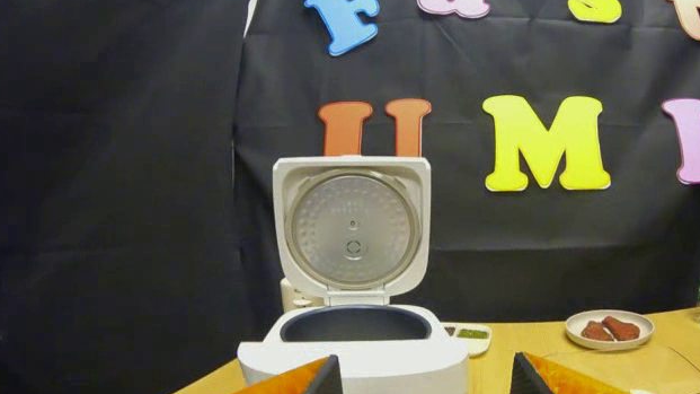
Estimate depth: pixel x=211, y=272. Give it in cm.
~96.9 cm

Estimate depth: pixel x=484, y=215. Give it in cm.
~89.3 cm

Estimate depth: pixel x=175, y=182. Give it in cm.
~90.8 cm

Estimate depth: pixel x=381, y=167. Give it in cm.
~50.7 cm

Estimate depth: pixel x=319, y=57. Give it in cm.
~106.1 cm

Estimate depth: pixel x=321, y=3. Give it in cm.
~106.5 cm

